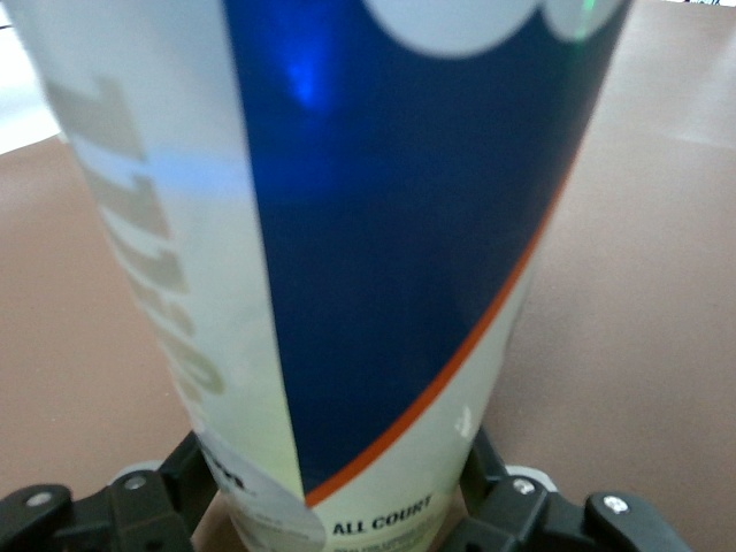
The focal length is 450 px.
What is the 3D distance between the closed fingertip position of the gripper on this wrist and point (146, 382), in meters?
0.099

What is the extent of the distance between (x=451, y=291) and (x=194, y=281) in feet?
0.124

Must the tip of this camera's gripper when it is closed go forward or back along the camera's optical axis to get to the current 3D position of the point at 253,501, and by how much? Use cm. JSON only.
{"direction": "back", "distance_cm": 6.6}

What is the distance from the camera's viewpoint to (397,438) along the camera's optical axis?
84mm

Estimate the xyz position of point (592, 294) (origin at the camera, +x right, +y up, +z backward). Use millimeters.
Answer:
(124, -8, -250)

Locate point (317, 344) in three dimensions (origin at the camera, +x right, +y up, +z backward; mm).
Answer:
(-8, -10, -68)

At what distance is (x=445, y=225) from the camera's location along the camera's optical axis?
0.062 m

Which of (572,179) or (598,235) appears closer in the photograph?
(598,235)

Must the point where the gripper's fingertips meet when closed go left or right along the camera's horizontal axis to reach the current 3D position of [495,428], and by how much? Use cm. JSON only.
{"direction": "right", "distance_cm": 6.2}

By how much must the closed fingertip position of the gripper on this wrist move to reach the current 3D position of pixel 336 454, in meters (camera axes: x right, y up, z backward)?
(0.004, 0.030, 0.081)

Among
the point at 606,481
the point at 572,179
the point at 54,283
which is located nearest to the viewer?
the point at 606,481

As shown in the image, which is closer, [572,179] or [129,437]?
[129,437]

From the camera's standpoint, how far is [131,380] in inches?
7.87

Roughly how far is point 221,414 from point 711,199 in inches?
15.11

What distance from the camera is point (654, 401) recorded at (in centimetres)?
19.8

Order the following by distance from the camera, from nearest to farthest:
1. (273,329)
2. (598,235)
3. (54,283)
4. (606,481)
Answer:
1. (273,329)
2. (606,481)
3. (54,283)
4. (598,235)

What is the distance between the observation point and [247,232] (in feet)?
0.189

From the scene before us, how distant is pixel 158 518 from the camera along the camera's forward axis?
3.60 inches

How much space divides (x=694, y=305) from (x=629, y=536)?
0.661 feet

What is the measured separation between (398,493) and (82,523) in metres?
0.073

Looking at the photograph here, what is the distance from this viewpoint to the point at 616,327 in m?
0.232

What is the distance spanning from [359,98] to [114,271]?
251mm

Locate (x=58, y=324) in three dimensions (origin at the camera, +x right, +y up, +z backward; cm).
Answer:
(-15.8, -2.2, -22.3)

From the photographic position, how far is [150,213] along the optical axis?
58 mm

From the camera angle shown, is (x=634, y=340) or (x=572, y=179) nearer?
(x=634, y=340)

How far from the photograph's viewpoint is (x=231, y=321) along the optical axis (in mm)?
67
